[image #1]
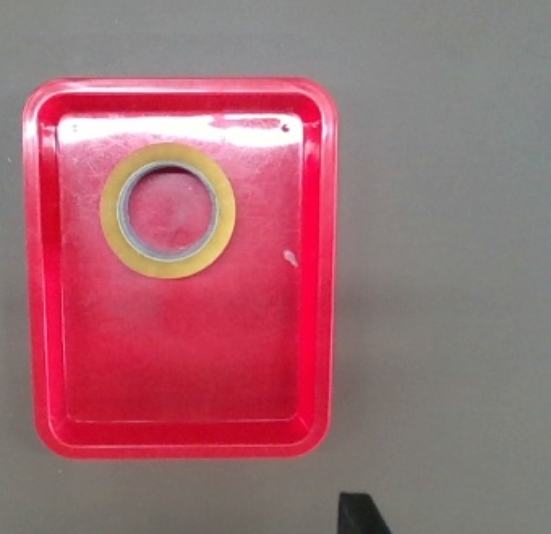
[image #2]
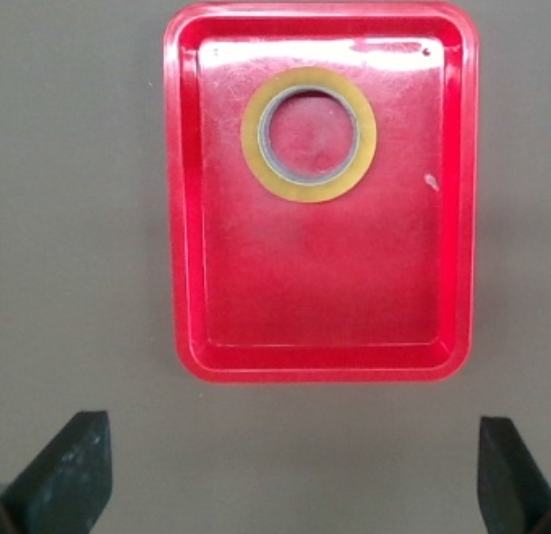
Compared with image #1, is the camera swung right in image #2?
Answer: no
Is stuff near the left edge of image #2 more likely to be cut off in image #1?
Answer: yes
